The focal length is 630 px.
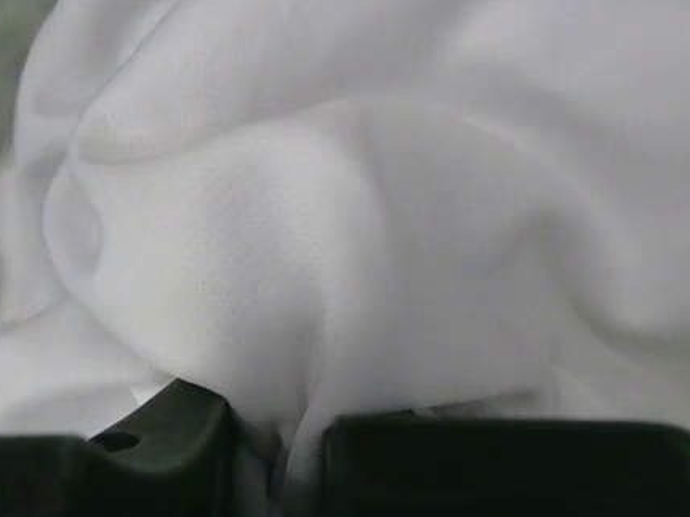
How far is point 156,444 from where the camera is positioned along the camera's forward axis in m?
0.07

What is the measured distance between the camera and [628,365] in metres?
0.18

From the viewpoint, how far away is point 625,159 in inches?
6.18

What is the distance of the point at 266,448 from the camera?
88 mm

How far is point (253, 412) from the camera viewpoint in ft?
0.29

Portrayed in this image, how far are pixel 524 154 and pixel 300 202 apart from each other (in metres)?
0.07

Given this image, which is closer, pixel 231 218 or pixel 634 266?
pixel 231 218

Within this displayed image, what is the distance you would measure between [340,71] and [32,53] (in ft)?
0.38

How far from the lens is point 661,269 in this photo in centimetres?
16.4

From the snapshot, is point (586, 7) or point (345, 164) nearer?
point (345, 164)

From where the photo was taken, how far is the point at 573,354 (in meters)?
0.17

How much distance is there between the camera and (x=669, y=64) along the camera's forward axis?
0.504 feet

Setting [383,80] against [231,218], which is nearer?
[231,218]

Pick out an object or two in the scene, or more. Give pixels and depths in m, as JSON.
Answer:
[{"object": "white shirt", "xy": [437, 159], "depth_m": 0.147}]

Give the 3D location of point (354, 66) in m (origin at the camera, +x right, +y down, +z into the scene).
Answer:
(0.002, -0.045, 0.148)

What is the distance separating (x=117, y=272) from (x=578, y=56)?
0.12 metres

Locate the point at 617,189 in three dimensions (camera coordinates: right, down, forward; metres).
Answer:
(0.068, -0.017, 0.159)
